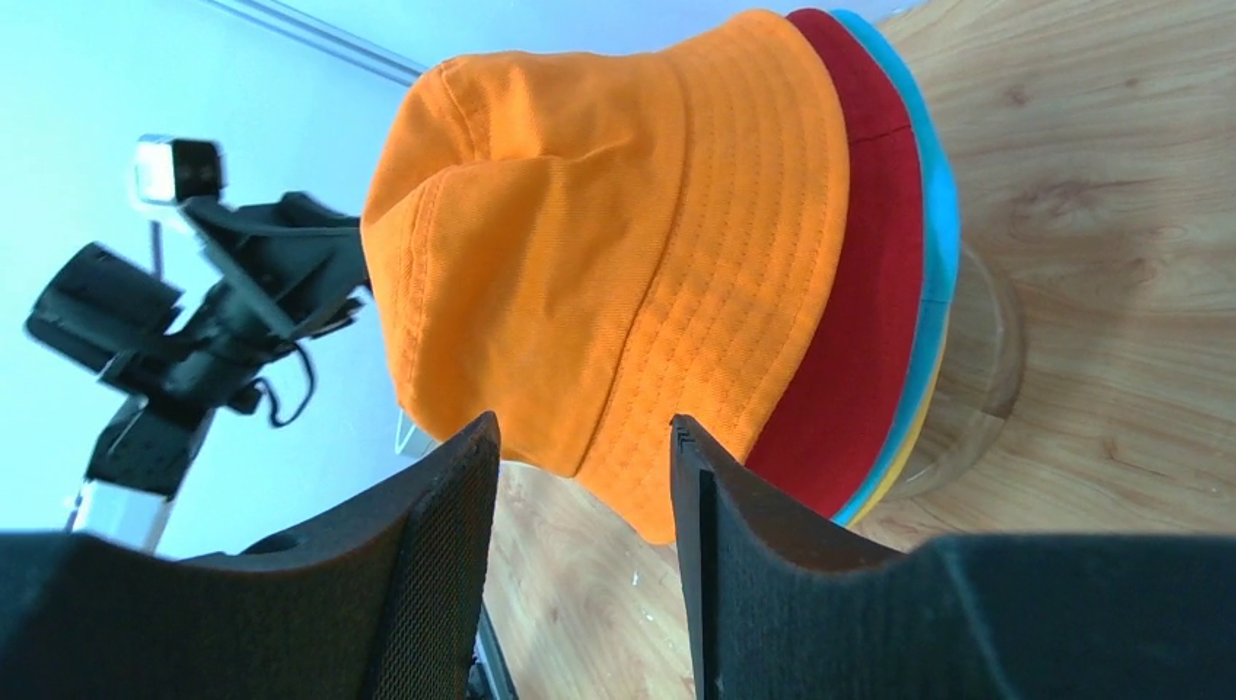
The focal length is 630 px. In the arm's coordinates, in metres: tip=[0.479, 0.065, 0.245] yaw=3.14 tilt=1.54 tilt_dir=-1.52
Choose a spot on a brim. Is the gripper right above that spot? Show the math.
Brim: at (812, 455)
Where the gripper would land: (1106, 575)
Gap right in the image: about -0.016 m
Gap up in the image: about 0.024 m
Image right, in the arm's axes = (cos(yaw), sin(yaw)) = (cos(3.14), sin(3.14)) = (-1.000, 0.002)
Image up, in the arm's axes = (-sin(yaw), cos(yaw)) = (-0.002, -1.000)
Move = gap right * image right + gap up * image up = -0.016 * (-1.000, 0.002) + 0.024 * (-0.002, -1.000) = (0.016, -0.024) m
Goal = tip + move = (0.479, 0.065) + (0.016, -0.024) = (0.495, 0.041) m
Distance to move = sqrt(0.016^2 + (-0.024)^2) = 0.029 m
Lined up (within 0.02 m)? 0.029 >= 0.02, so no
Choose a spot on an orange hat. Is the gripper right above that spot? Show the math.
Orange hat: at (602, 222)
Where the gripper would land: (1106, 575)
Gap right in the image: about -0.003 m
Gap up in the image: about 0.077 m
Image right, in the arm's axes = (cos(yaw), sin(yaw)) = (cos(3.14), sin(3.14)) = (-1.000, 0.002)
Image up, in the arm's axes = (-sin(yaw), cos(yaw)) = (-0.002, -1.000)
Move = gap right * image right + gap up * image up = -0.003 * (-1.000, 0.002) + 0.077 * (-0.002, -1.000) = (0.003, -0.077) m
Goal = tip + move = (0.479, 0.065) + (0.003, -0.077) = (0.482, -0.012) m
Distance to move = sqrt(0.003^2 + (-0.077)^2) = 0.077 m
Lined up (within 0.02 m)? 0.077 >= 0.02, so no
